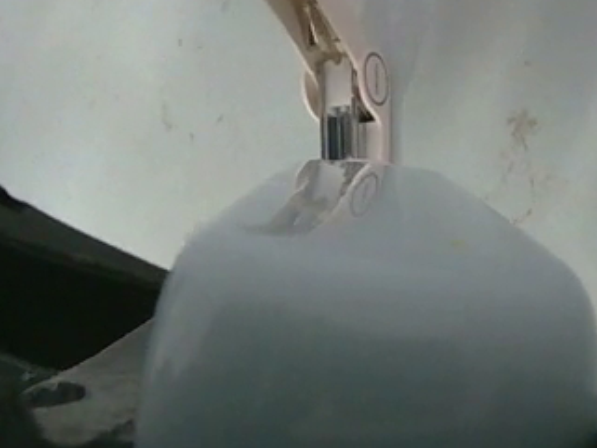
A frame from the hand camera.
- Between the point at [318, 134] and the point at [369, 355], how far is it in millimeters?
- My estimate is 273 mm.
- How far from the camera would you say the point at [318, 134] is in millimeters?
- 333 mm from the camera.
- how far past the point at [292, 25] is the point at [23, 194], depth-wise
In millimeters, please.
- Depth difference is 126 mm.
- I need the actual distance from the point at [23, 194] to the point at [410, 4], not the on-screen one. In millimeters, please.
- Close to 224 mm.
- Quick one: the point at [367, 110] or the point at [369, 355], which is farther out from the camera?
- The point at [367, 110] is the farther one.
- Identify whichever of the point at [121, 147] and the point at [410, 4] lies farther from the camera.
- That would be the point at [121, 147].
